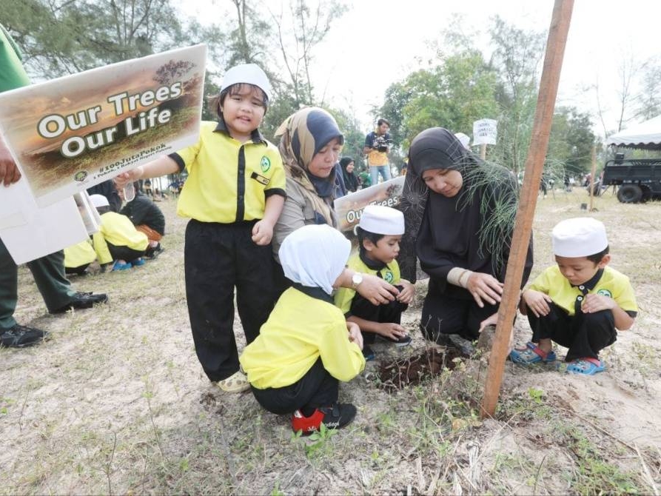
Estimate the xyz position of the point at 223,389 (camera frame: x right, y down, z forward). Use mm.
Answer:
(-548, 717, 1911)

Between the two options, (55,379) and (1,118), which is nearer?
(1,118)

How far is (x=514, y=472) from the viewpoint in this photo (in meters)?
1.27

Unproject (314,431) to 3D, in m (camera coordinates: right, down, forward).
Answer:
(-0.06, 0.74, 1.53)

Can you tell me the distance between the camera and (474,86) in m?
2.39

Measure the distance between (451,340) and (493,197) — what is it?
0.95 meters

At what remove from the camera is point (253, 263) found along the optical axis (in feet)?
5.84

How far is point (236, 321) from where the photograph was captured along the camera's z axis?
2984mm

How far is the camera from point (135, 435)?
63.1 inches

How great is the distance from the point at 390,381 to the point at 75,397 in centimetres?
162

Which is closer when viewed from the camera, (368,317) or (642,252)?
(368,317)

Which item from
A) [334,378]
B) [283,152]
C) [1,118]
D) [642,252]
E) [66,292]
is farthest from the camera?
[642,252]

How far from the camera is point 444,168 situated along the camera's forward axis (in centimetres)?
190

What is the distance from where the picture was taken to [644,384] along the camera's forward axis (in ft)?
6.09

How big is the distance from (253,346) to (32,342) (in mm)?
1929

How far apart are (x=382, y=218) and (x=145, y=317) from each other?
6.96 feet

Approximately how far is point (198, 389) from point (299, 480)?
0.88 metres

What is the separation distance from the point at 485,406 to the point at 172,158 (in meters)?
1.63

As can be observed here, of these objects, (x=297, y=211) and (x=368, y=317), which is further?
(x=368, y=317)

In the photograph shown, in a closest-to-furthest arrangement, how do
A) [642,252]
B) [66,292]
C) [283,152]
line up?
[283,152]
[66,292]
[642,252]

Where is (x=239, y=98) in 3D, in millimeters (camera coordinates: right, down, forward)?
(-396, -651, 1629)

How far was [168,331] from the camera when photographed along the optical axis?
2.74 m

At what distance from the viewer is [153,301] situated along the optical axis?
3.39 metres
